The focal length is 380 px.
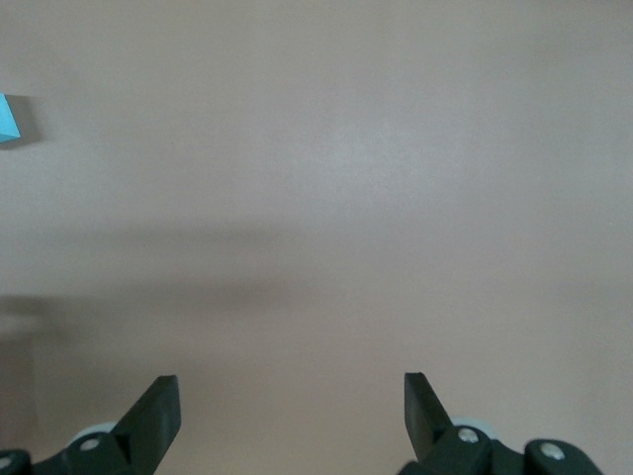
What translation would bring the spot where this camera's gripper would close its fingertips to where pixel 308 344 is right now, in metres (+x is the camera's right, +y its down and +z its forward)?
(-0.006, 0.108, 0.444)

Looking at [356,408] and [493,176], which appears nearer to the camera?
[493,176]

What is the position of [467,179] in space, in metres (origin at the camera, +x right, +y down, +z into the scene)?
(0.228, -0.091, 0.585)

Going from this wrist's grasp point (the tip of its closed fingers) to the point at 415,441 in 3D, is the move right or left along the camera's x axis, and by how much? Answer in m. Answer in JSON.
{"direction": "right", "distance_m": 0.044}

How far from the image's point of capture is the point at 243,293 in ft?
1.941

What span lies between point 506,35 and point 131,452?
0.667 metres

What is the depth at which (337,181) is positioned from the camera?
0.577 metres

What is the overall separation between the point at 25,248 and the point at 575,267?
854 millimetres

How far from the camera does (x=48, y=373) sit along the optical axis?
593mm

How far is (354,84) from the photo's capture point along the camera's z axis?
1.837 ft

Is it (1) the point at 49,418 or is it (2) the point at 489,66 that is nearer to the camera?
(2) the point at 489,66

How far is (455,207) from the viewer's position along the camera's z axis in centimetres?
59.0

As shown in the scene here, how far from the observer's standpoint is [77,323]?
1.919 feet

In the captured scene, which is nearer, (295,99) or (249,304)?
(295,99)

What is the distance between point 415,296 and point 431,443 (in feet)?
1.654

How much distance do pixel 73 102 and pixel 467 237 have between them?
24.32 inches

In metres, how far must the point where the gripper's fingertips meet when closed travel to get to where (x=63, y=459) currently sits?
0.086

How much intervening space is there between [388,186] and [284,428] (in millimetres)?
426

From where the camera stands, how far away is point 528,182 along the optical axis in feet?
1.936

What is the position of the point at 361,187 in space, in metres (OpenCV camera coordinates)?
(0.064, -0.078, 0.580)

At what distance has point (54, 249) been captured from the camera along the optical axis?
1.867 feet

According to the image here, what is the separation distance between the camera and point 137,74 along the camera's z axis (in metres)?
0.543

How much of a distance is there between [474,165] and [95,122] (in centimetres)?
56.5

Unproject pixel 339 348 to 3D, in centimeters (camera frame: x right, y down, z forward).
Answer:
(3.3, 17.5, 61.1)

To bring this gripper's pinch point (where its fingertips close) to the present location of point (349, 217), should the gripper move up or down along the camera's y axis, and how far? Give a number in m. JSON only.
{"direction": "up", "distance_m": 0.093}
